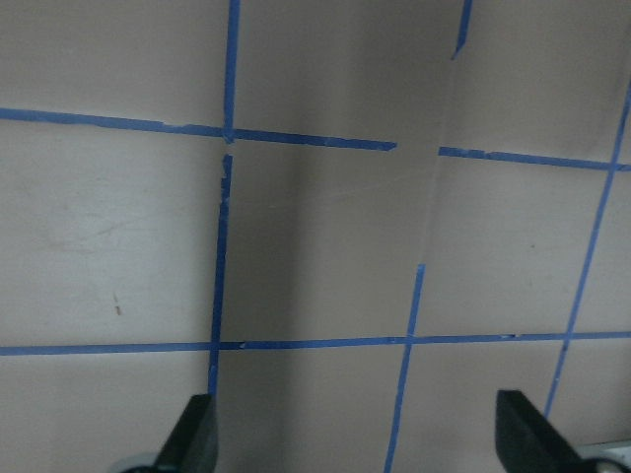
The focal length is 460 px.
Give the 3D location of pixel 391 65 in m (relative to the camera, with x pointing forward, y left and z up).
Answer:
(0.484, -0.078, 0.183)

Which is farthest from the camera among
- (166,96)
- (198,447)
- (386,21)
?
(386,21)

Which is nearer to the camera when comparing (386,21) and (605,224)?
(386,21)

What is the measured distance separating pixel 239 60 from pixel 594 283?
1.797ft

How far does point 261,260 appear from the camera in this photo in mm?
504

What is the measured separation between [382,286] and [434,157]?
163 millimetres

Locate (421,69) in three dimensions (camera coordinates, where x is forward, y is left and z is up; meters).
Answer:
(0.493, -0.111, 0.182)

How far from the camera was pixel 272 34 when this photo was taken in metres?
0.448

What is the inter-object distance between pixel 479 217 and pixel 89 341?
465 mm

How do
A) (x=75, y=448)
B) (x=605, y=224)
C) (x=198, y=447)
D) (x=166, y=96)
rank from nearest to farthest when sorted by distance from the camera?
(x=198, y=447)
(x=166, y=96)
(x=75, y=448)
(x=605, y=224)

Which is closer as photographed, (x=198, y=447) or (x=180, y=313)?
(x=198, y=447)

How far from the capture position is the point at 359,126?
493 millimetres

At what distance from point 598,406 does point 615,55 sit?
0.507 metres

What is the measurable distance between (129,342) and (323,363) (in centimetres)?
22.3

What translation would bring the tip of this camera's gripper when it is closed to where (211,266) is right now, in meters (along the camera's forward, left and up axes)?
(0.332, 0.127, 0.027)

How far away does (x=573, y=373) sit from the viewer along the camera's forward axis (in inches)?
26.25

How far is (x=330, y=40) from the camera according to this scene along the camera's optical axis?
46.3cm

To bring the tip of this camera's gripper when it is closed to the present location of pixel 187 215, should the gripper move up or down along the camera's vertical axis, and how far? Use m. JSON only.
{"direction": "up", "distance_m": 0.081}

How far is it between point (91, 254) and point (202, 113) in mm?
180

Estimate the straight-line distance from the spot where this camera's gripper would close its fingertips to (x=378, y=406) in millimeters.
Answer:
468

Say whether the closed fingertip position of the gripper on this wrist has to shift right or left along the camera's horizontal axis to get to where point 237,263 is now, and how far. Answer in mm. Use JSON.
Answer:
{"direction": "left", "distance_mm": 101}

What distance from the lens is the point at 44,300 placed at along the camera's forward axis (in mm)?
459

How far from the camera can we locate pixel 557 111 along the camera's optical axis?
548mm

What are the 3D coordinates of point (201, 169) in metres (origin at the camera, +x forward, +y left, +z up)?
(0.464, 0.118, 0.069)

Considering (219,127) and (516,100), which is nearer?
(219,127)

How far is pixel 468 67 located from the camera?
50.6cm

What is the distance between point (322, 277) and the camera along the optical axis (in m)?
0.528
